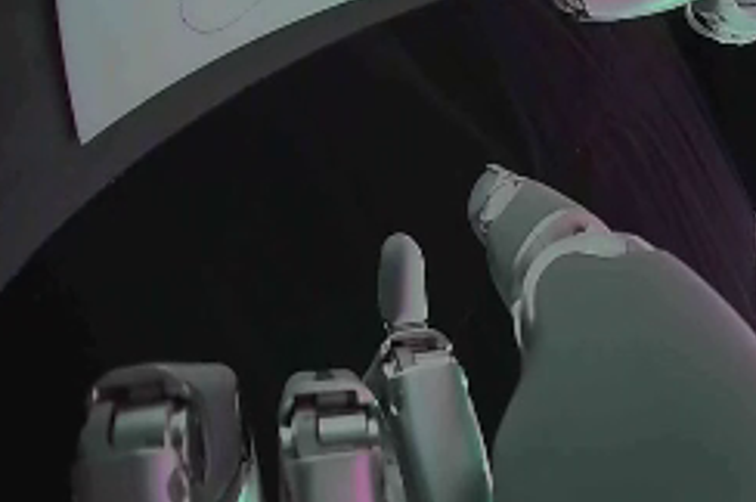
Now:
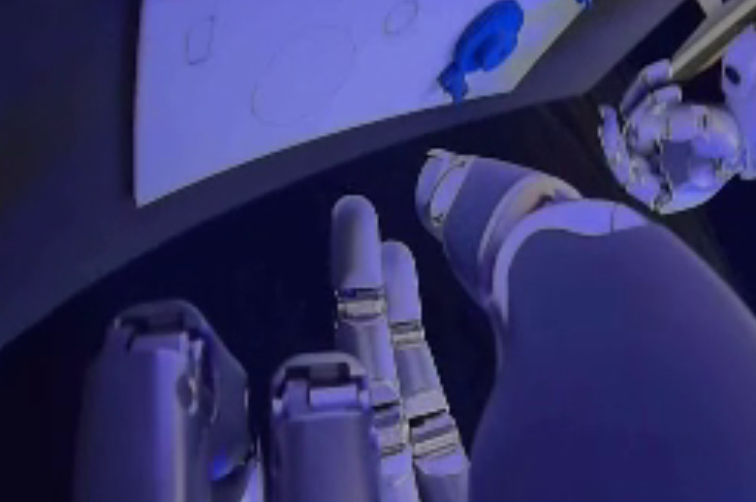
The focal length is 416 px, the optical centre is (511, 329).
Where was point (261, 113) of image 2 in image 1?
[195, 20]
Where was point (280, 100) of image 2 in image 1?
[213, 3]
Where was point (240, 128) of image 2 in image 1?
[174, 40]
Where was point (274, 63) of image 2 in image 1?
out of view
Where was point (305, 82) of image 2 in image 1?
out of view
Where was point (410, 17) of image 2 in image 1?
out of view
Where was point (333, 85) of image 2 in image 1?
out of view
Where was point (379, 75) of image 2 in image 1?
out of view
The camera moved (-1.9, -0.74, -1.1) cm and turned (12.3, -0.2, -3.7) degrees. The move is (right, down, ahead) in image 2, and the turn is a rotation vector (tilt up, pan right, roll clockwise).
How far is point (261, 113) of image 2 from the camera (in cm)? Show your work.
Match in image 1: (195, 20)
Lens distortion: too large to triangulate
Depth by eye: about 19.2 cm
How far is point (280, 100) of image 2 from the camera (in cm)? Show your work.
Match in image 1: (213, 3)
Lens distortion: too large to triangulate
Depth by eye: about 19.5 cm
